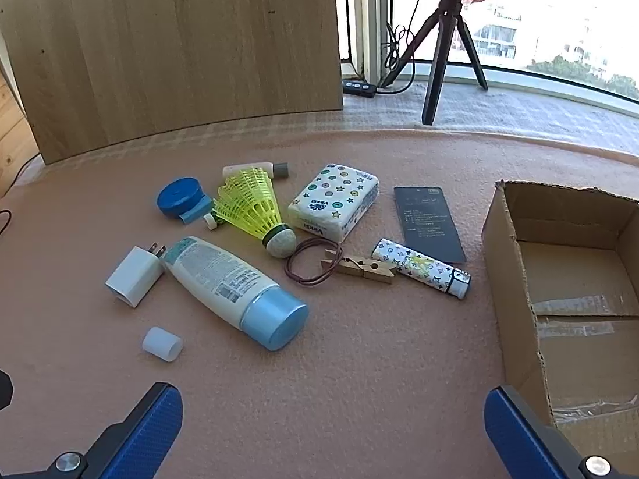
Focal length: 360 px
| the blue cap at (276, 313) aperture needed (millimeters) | 38 |
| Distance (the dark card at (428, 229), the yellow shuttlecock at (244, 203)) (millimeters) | 163 |
